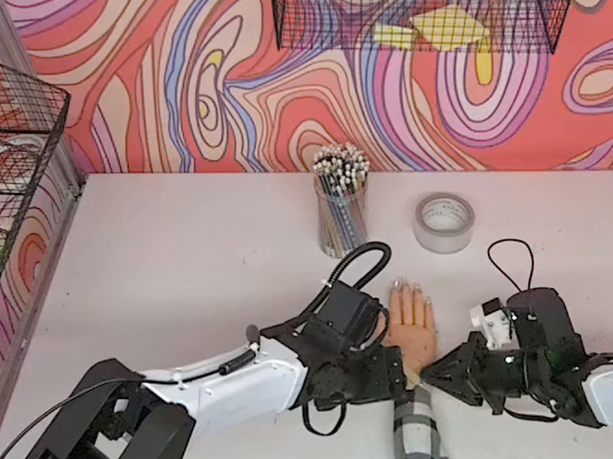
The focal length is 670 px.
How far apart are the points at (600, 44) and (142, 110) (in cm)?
77.1
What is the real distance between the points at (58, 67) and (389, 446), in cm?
78.9
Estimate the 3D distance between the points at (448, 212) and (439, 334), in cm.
23.2
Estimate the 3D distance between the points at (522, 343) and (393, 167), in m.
0.550
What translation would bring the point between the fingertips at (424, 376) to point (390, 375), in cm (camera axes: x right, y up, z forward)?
-4.9, 1.6, -7.6
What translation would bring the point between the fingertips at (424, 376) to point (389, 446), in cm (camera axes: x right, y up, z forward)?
-4.9, -8.7, -2.8
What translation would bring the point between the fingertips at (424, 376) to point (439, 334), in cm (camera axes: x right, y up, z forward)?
3.1, 4.3, 10.4
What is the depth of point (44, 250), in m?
1.178
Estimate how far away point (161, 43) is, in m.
1.066
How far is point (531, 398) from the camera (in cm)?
75.9
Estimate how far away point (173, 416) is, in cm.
48.5
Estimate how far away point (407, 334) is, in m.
0.992
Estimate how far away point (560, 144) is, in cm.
122.9
